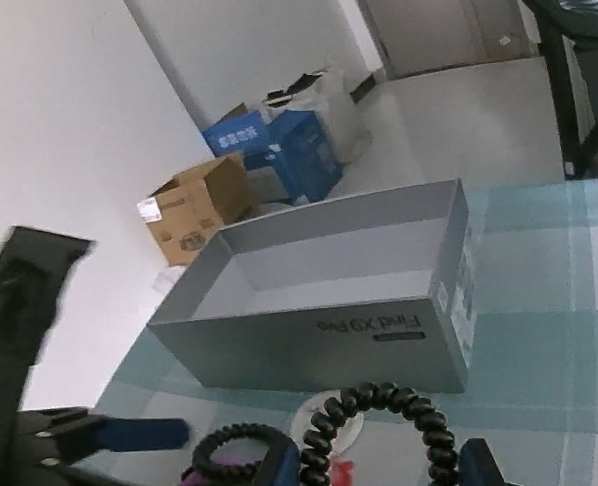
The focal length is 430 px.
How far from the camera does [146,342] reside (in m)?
0.367

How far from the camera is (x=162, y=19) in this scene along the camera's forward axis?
4.209ft

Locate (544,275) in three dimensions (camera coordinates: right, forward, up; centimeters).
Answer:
(13.6, 21.4, -1.4)

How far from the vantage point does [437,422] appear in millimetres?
109

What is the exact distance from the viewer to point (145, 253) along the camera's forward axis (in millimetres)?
1179

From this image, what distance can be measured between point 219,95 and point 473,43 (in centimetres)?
144.1

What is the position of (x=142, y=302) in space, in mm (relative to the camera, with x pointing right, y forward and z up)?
(-443, 1151, -148)

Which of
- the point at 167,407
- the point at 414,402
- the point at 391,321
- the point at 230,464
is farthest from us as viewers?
the point at 167,407

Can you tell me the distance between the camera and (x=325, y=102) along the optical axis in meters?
1.472

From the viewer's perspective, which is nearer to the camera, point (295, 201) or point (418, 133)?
point (295, 201)

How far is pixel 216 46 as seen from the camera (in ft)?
4.862

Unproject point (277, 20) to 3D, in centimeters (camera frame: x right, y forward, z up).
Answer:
(-13.7, 176.0, 100.3)

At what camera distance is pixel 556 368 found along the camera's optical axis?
0.165 meters

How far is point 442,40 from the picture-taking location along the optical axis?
2.143 meters

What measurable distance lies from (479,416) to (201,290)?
202 mm

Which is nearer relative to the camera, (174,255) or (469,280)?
(469,280)

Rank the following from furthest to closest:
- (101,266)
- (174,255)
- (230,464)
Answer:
(174,255) → (101,266) → (230,464)

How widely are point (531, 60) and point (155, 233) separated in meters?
1.963

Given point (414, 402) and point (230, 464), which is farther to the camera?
point (230, 464)

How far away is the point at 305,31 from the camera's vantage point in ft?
6.309

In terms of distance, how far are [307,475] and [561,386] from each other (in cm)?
12.5

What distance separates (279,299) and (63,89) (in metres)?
1.038

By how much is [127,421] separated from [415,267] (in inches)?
7.61
